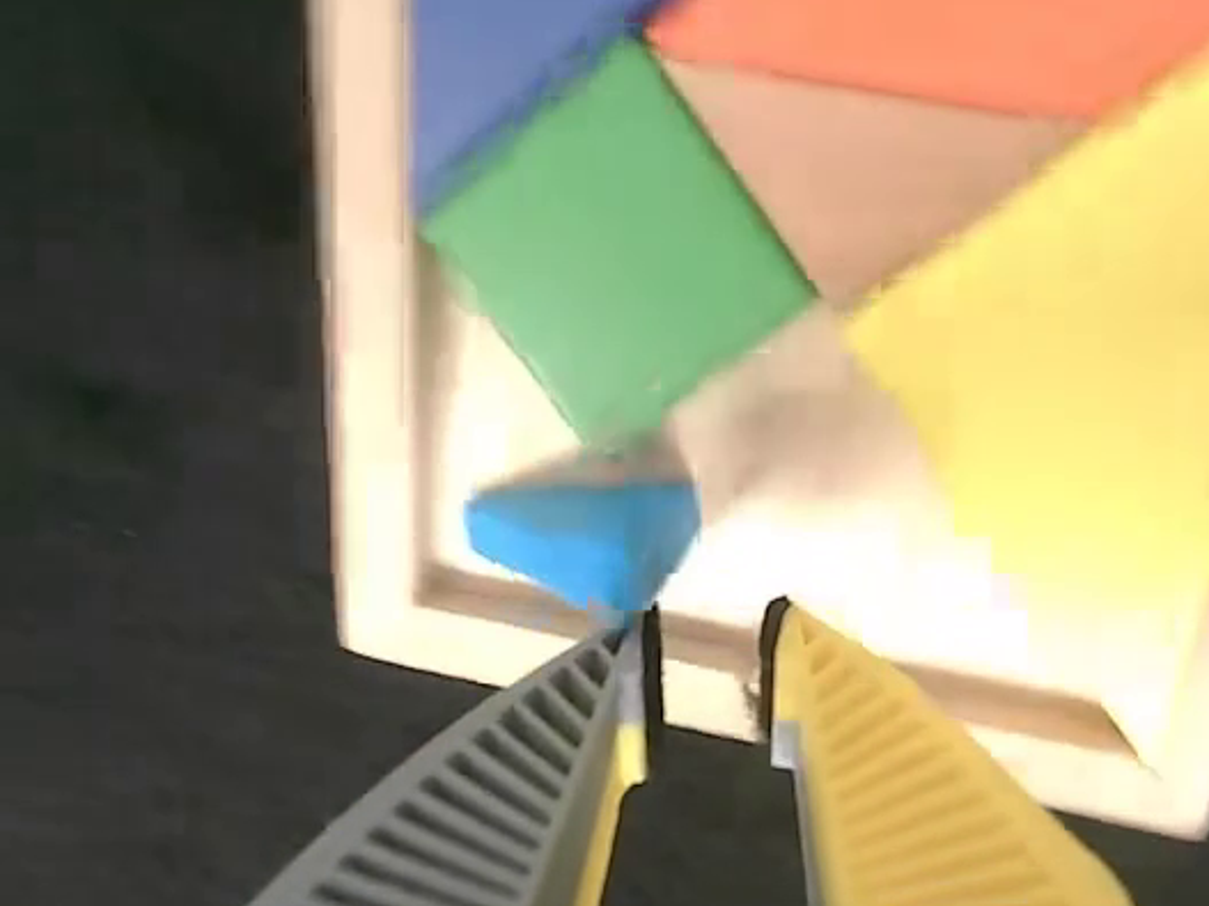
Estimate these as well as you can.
* **the green square at (x=609, y=241) breadth:** 4 centimeters
* **closer one (the square wooden tray at (x=437, y=414), the yellow triangle at (x=1079, y=356)):** the yellow triangle
* **the small blue triangle at (x=599, y=544) max extent:** 3 centimeters
